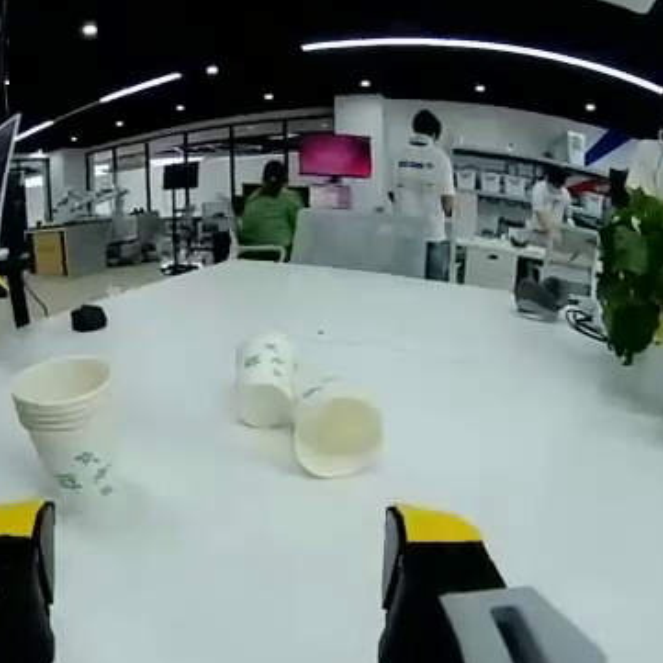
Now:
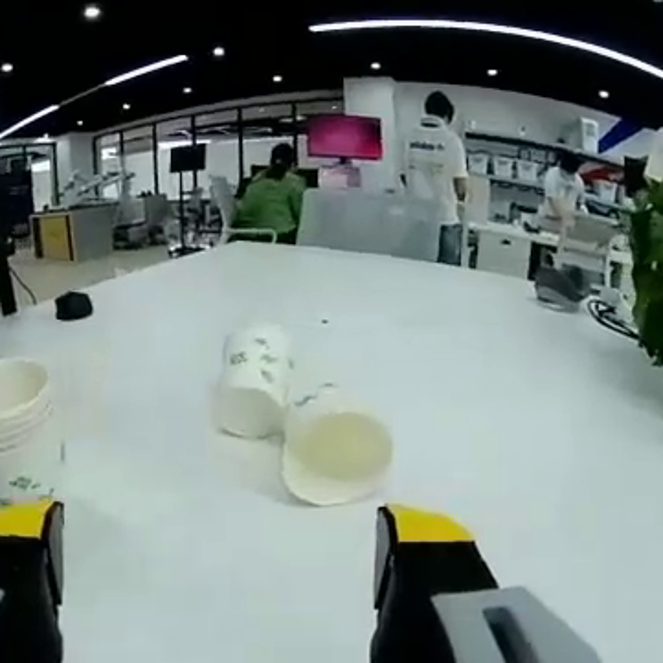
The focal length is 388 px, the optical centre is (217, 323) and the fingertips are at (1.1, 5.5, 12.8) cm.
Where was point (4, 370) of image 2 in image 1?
[65, 365]
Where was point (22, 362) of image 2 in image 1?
[83, 358]
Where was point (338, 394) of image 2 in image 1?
[339, 385]
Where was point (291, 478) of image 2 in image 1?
[301, 456]
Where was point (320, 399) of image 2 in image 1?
[324, 390]
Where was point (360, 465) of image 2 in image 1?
[358, 443]
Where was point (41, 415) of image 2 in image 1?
[103, 402]
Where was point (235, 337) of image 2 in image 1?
[248, 343]
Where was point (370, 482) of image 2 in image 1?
[365, 456]
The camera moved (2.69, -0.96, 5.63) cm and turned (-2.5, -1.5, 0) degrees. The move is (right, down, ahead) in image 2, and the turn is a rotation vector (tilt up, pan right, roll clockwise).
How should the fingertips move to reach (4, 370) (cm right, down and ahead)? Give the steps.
Match in image 1: (65, 365)
Lens distortion: too large to triangulate
Estimated depth ~ 22.1 cm
Right of the camera ~ -13.6 cm
Down from the camera ~ 3.0 cm
From the fingertips = (right, down, depth) - fingertips = (-13.6, 3.0, 22.1) - (1.1, 5.5, 12.8) = (-14.7, -2.5, 9.3) cm
If I closed now, would that point be between the fingertips? no
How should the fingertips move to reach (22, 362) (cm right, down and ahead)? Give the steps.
Match in image 1: (83, 358)
Lens distortion: too large to triangulate
Estimated depth ~ 22.2 cm
Right of the camera ~ -12.3 cm
Down from the camera ~ 2.5 cm
From the fingertips = (right, down, depth) - fingertips = (-12.3, 2.5, 22.2) - (1.1, 5.5, 12.8) = (-13.4, -3.0, 9.4) cm
If I closed now, would that point be between the fingertips? no
